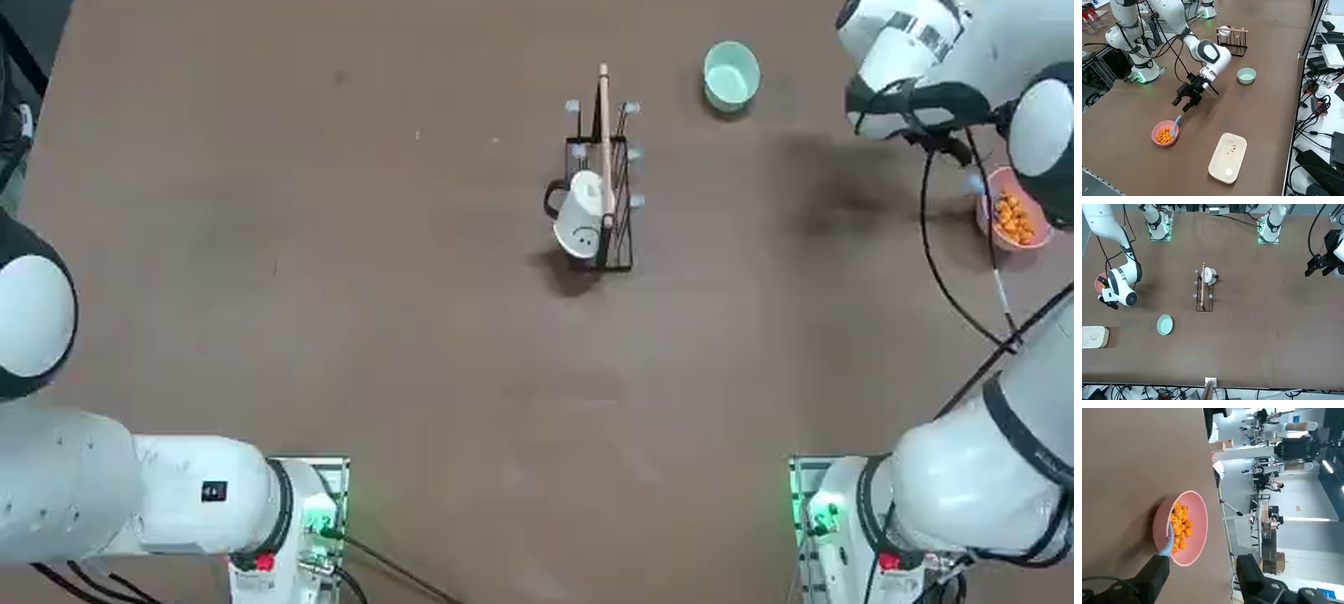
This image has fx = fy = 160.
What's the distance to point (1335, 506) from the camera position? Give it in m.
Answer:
5.87 metres
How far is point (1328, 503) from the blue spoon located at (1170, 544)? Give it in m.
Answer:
7.28 metres
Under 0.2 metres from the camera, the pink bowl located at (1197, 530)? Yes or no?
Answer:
no
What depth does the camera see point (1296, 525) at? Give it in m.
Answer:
5.54 metres
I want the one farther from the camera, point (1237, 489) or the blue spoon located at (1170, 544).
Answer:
point (1237, 489)
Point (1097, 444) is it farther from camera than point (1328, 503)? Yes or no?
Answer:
no
